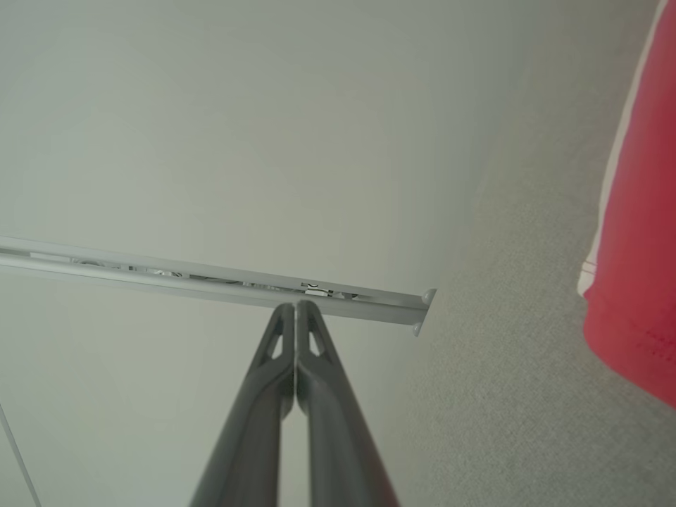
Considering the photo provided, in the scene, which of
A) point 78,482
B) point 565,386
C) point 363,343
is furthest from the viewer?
point 78,482

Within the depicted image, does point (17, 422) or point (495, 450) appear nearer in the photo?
point (495, 450)

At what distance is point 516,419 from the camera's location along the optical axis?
23.6 cm

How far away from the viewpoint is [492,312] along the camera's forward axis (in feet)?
0.959

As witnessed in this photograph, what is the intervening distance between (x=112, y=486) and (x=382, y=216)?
44.70 inches

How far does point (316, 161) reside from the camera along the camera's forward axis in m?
0.614

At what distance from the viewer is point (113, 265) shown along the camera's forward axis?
65.9cm

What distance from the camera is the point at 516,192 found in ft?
0.985

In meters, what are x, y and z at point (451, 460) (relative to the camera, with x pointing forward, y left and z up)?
(0.299, -0.098, -0.179)

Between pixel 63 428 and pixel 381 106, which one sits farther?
pixel 63 428

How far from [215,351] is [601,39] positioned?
765 millimetres

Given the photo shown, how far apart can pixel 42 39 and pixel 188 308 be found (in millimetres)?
515

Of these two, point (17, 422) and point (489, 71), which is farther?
point (17, 422)

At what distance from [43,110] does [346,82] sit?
50.4cm

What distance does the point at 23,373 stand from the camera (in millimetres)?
736

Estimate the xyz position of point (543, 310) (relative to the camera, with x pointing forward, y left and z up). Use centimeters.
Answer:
(23.7, -13.1, -3.7)

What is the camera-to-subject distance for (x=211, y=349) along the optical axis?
0.749m

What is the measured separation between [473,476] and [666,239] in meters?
0.229

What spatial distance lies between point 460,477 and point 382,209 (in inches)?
18.24

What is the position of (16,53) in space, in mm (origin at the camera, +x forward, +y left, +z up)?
(494, 504, 320)

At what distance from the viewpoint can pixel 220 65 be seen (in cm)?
53.9

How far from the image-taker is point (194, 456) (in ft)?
2.918

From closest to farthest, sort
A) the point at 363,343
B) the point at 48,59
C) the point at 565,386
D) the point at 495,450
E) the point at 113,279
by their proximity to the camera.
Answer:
1. the point at 565,386
2. the point at 495,450
3. the point at 48,59
4. the point at 113,279
5. the point at 363,343
